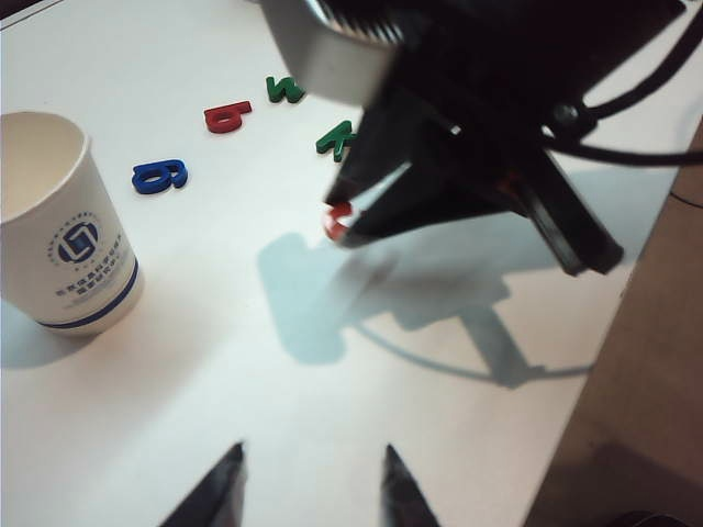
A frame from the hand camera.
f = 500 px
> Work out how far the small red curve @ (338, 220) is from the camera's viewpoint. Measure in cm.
24.4
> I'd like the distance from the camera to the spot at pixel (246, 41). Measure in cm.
40.7
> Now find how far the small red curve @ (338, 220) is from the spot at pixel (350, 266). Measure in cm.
2.8
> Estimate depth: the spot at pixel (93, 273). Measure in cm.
21.5
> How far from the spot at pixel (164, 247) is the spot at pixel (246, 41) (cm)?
21.9
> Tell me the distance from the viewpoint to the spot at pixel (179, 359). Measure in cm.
23.0
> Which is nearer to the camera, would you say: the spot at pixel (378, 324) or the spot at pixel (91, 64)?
spot at pixel (378, 324)
